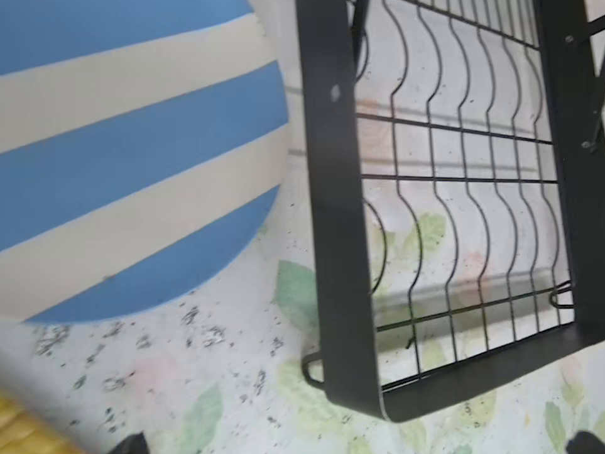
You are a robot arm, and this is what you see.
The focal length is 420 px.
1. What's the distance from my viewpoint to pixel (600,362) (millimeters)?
around 416mm
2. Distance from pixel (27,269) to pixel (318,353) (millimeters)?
around 144mm
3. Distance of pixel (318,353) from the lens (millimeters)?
around 249mm
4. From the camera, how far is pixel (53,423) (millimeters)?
around 201mm
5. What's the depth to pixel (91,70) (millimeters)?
around 219mm
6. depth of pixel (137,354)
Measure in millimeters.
around 218mm
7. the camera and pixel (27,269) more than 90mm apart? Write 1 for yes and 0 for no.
1
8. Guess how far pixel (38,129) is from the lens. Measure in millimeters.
around 207mm
